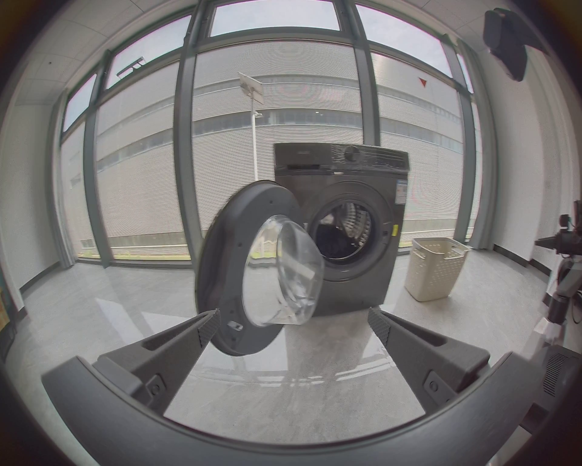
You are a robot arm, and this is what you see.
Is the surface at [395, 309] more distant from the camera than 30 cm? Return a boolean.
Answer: True
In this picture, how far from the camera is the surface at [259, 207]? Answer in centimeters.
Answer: Close to 30.4 cm.
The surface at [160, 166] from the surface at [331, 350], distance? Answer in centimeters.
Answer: My estimate is 179.3 cm.
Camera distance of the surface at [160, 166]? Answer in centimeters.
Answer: Maybe 107.5 cm.
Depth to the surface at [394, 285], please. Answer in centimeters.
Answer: Looks like 97.7 cm.
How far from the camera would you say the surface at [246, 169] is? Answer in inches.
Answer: 45.7 in, roughly.
